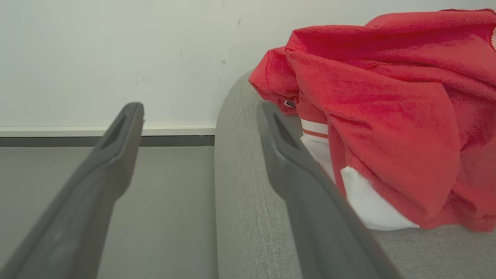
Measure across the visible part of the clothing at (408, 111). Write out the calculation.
Real size ≈ 16.2 cm
Edges: (406, 12), (412, 228)
Size in pixels = √((412 − 406)² + (228 − 12)²) = 216 px
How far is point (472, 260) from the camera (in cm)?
18.6
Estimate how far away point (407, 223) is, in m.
0.185
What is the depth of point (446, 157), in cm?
17.6
